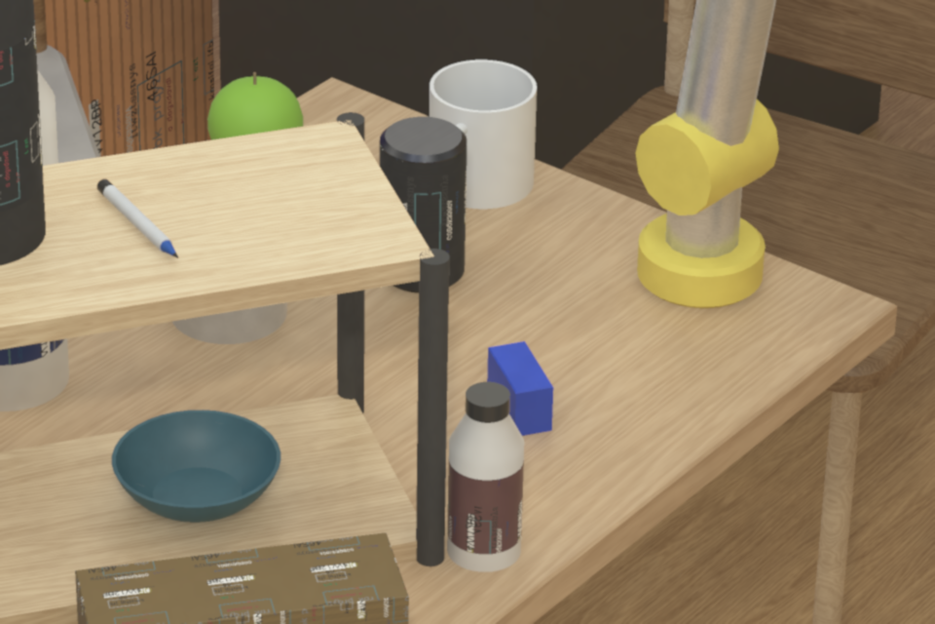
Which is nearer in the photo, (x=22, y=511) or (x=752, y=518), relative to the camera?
(x=22, y=511)

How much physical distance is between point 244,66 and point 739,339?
1.668 m

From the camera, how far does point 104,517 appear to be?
8.195ft

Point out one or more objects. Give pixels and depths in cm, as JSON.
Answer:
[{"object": "mug", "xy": [490, 127], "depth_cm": 284.0}, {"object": "block", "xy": [523, 386], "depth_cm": 260.0}]

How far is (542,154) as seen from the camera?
409.1 centimetres

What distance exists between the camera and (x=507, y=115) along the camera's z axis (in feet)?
9.315

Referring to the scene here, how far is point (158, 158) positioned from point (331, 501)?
268mm

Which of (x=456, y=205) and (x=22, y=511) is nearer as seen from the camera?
(x=22, y=511)

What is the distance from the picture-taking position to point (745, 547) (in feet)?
13.008

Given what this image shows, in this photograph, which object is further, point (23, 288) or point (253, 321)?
point (253, 321)

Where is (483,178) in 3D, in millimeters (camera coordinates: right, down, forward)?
(13, -105, 2865)

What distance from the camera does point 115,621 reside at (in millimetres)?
2310

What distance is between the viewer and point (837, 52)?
3.750m

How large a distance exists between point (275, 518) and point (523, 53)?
157.6 centimetres

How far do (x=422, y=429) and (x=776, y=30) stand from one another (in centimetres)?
144.5

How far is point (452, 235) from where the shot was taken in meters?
2.753

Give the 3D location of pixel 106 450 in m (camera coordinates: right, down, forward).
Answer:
(-0.255, 0.098, 2.564)

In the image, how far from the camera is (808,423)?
13.670 ft
